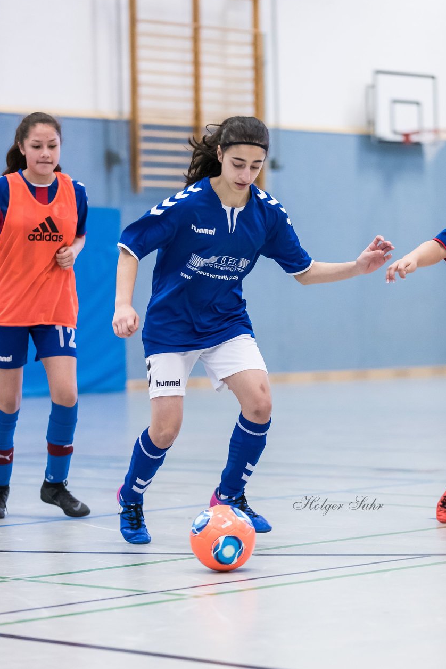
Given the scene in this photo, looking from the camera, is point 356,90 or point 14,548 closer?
point 14,548

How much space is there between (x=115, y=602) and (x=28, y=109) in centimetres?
2074

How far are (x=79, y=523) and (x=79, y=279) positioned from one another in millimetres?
17405

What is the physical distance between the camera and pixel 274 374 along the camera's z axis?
30.4 meters

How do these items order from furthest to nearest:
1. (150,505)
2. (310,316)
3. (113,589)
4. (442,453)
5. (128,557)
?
1. (310,316)
2. (442,453)
3. (150,505)
4. (128,557)
5. (113,589)

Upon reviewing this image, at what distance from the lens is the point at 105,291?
1031 inches

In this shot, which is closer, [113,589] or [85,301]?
[113,589]

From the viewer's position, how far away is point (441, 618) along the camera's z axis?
16.4 feet

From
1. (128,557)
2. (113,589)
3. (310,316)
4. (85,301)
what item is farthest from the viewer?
(310,316)

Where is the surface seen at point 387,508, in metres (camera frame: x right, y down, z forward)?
(0.66, 0.70, 8.77)

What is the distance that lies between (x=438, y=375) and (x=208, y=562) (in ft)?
86.7

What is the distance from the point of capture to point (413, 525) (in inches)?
312

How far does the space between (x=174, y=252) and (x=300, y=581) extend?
82.5 inches

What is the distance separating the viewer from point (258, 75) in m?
29.1

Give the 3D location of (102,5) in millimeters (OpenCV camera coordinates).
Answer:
(-1494, -4080, 26951)

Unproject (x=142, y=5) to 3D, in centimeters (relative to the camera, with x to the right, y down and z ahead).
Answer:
(-102, -415, 2739)

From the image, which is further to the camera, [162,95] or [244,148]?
[162,95]

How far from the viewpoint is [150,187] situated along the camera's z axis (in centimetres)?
2789

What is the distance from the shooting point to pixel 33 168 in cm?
877

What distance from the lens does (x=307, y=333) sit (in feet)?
102

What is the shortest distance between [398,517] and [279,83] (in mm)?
21962

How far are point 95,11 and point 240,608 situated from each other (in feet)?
72.5

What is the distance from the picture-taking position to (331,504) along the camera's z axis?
9071 millimetres
